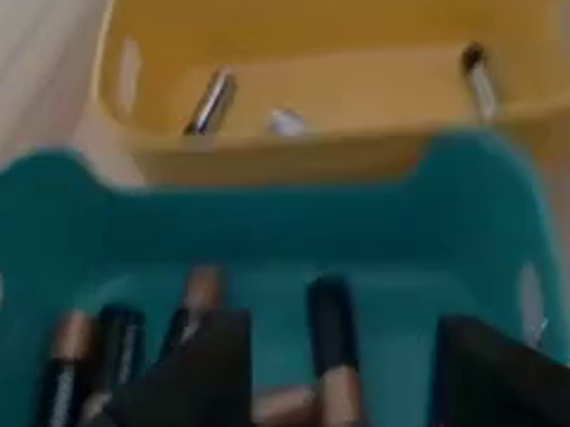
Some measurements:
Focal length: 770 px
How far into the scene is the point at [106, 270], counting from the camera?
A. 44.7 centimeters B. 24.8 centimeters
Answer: B.
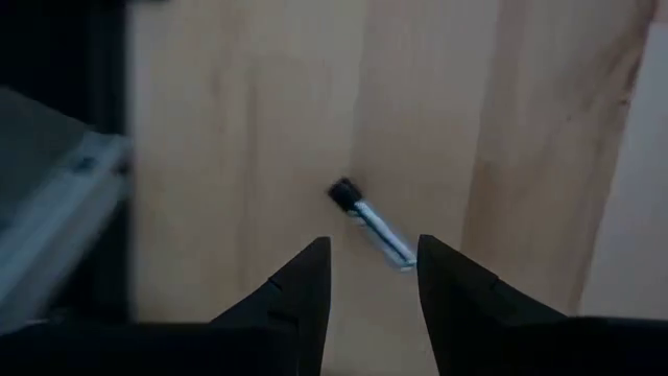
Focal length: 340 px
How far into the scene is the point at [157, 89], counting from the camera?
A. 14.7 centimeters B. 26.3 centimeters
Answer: A.
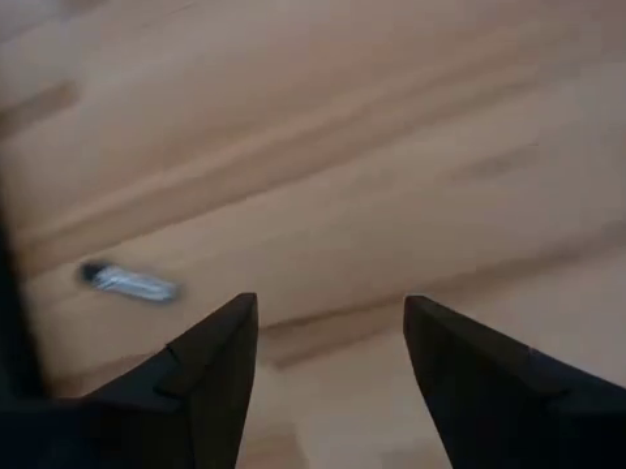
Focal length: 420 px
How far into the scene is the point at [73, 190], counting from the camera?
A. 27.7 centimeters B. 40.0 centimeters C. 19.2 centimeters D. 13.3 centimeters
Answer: C.
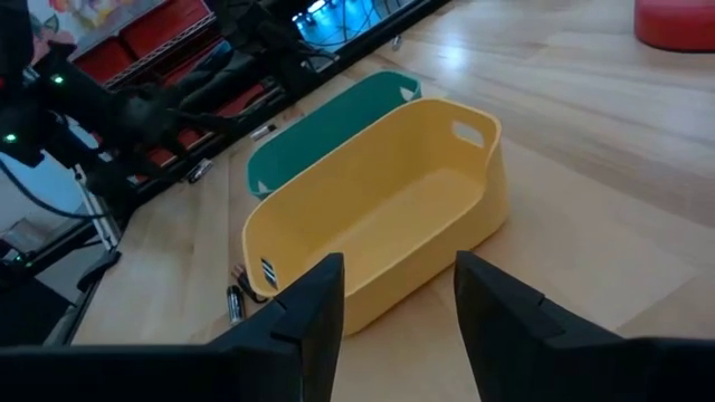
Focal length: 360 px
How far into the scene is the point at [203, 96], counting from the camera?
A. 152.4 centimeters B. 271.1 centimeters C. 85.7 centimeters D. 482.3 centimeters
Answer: C.
